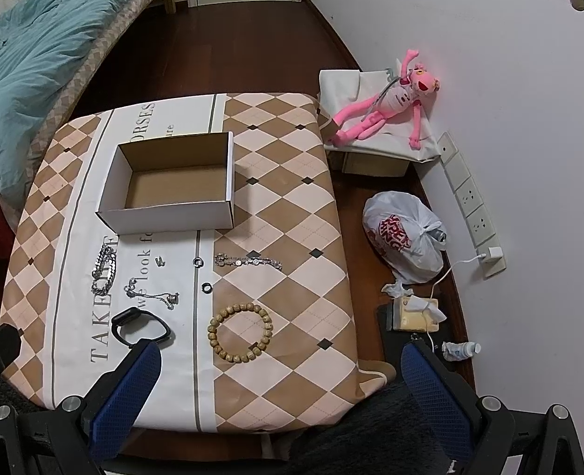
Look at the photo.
What's the z-distance of the surface at [261, 237] from the camera?
Answer:
Approximately 387mm.
What's the z-distance of the surface at [206, 370] from the camera?
Answer:
Approximately 305mm.
What's the z-distance of the plastic bag at [404, 235] from the camera?
Answer:
Approximately 712mm.
What's the z-distance of the pink plush toy at [385, 110] from the camera?
Answer:
Approximately 849mm.
What's the z-distance of the empty white cardboard box at [171, 188] from the camera?
Answer:
Approximately 405mm.
